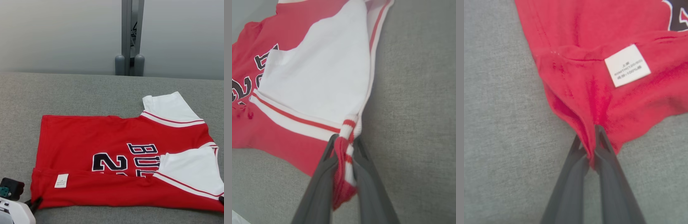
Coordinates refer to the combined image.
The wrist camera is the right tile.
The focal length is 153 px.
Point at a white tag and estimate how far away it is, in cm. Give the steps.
Pixel: (628, 65)
Endpoints: (610, 73), (643, 58)
Size in pixels = √((643 - 610)² + (73 - 58)²) = 36 px
Real size ≈ 3.0 cm
Distance = focal length × real size / size in pixels = 153 × 3.0 / 36 = 12.8 cm
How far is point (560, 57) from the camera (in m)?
0.117
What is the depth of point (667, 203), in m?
0.105
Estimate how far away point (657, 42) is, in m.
0.127
